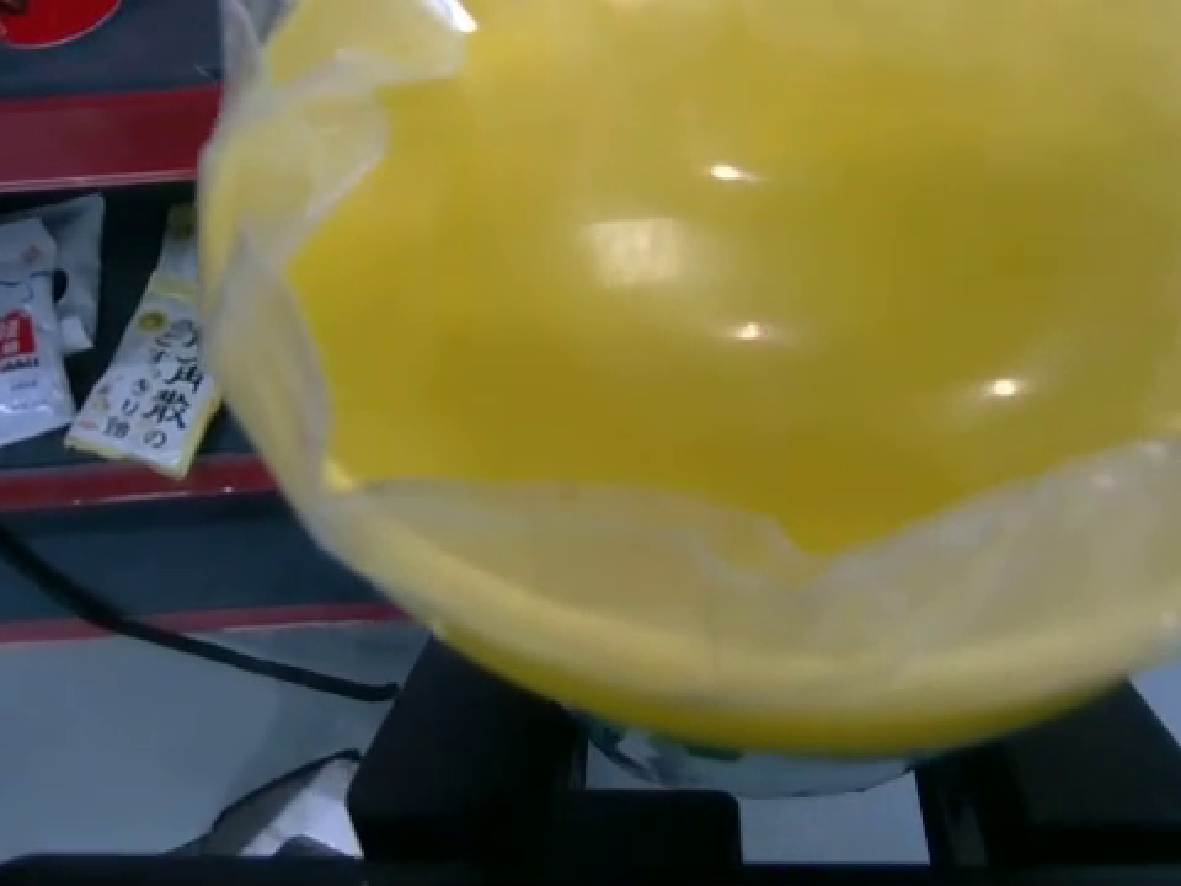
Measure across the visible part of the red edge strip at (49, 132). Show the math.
Real span ~ 4.4 cm
Endpoints: (47, 98), (53, 189)
Apparent span = sqrt((53 - 47)**2 + (189 - 98)**2) = 91 px
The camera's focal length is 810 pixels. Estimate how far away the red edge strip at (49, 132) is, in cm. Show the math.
Distance = focal length * real span / apparent span = 810 * 4.4 / 91 = 39.2 cm
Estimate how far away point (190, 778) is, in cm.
107.7
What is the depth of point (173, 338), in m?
0.772
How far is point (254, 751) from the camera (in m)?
1.086
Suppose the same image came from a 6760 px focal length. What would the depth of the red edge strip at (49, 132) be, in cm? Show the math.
Distance = focal length * real span / apparent span = 6760 * 4.4 / 91 = 326.9 cm
